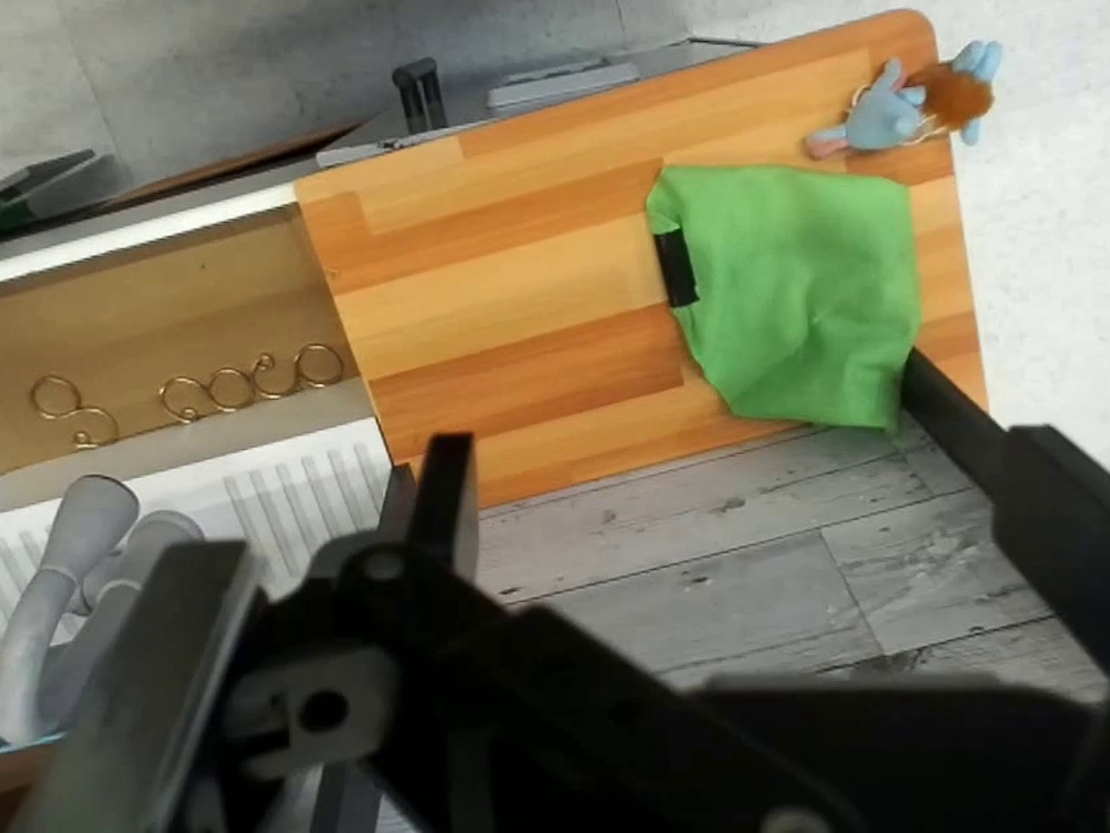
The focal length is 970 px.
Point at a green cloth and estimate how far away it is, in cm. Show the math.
Location: (799, 322)
Endpoints: (771, 417), (790, 168)
Apparent size = √((790 - 771)² + (417 - 168)²) = 250 px
Real size ≈ 15.6 cm
Depth = focal length · real size / apparent size = 970 · 15.6 / 250 = 60.5 cm
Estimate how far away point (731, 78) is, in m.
0.563
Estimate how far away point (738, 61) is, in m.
0.562
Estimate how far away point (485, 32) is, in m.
1.103
